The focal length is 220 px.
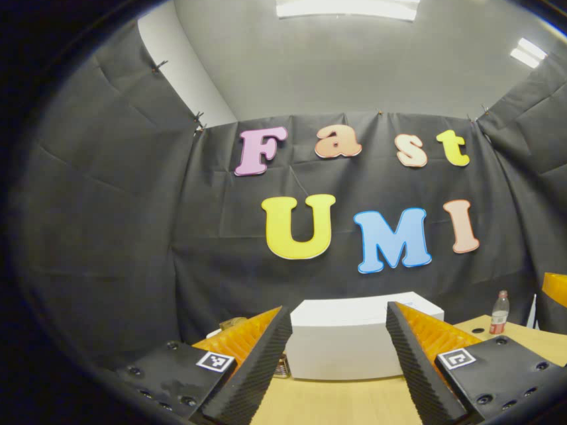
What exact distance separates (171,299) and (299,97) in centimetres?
280.4

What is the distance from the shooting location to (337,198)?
3.281 feet

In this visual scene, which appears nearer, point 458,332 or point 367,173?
point 458,332

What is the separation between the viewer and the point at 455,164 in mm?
924

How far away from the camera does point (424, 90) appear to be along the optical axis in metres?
1.802

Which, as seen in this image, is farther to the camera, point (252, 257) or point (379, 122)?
point (379, 122)

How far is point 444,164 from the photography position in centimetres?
94.2

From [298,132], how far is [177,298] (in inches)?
50.29

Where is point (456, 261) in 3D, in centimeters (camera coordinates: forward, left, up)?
(74.1, -81.5, -27.9)

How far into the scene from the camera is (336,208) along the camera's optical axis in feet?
3.221

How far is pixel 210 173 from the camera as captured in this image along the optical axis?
3.874 feet

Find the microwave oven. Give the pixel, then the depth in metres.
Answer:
(343, 341), 0.431 metres

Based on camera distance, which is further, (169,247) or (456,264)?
(169,247)

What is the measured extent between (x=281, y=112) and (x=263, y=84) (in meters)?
0.569

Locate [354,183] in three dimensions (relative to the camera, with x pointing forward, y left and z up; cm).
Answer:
(101.6, -35.2, 17.1)

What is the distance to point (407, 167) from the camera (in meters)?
0.985

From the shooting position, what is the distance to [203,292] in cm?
92.1

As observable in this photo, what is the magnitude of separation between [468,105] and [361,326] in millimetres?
3223

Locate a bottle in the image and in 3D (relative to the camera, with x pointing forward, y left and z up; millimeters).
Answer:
(499, 312), at (345, -686, -404)
